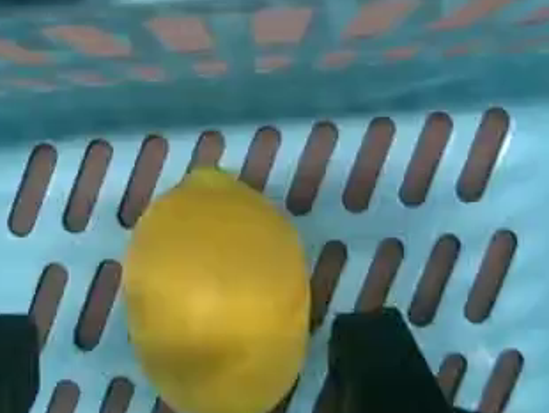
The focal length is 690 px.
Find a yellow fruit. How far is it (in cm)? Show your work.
Position in the image: (218, 296)
Endpoints: (126, 300), (309, 300)
Size in pixels = 309 − 126 = 183 px
Real size ≈ 5.9 cm
Depth = focal length × real size ÷ size in pixels = 690 × 5.9 ÷ 183 = 22.2 cm
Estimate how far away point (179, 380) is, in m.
0.216
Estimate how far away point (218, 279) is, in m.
0.212
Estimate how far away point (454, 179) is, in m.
0.262
